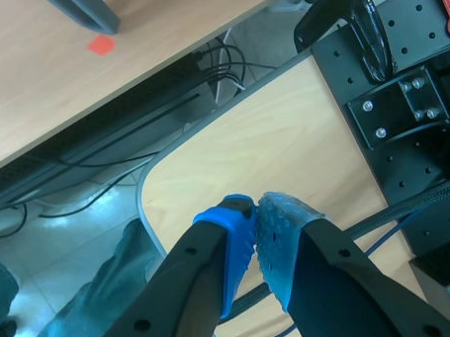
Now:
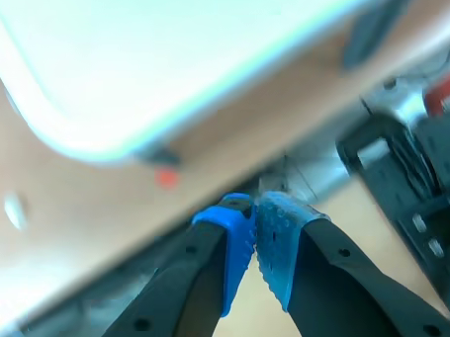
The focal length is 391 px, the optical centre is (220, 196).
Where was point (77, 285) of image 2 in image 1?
[1, 164]
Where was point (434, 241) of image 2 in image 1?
[381, 129]
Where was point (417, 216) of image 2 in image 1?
[367, 101]
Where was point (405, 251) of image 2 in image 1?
[351, 139]
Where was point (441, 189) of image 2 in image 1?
[394, 73]
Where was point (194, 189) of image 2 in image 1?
[132, 61]
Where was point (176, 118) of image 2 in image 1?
out of view
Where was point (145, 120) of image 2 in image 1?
out of view
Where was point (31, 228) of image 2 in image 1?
out of view
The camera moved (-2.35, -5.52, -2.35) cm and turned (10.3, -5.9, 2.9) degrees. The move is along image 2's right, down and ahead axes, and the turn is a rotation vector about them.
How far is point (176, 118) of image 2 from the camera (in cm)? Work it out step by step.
Match in image 1: out of view, so can't triangulate
Depth by eye ≈ 24.4 cm
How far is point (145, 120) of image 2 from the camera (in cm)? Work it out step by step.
Match in image 1: out of view, so can't triangulate
Depth by eye ≈ 24.0 cm
